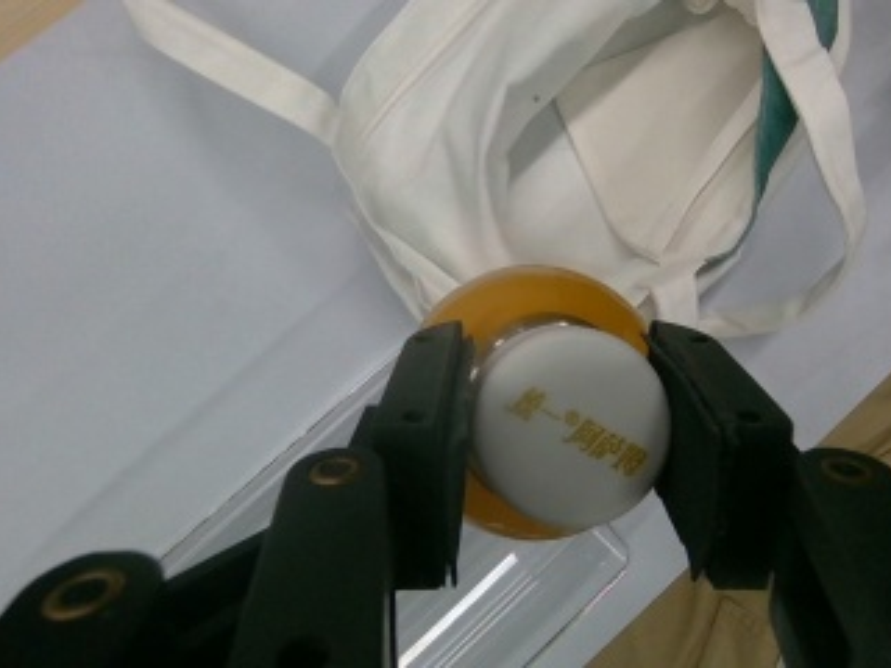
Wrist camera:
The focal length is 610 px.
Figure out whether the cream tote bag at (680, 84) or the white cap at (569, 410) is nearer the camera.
The white cap.
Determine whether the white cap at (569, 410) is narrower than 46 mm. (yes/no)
Yes.
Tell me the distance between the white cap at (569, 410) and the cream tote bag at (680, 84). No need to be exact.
0.36 m.
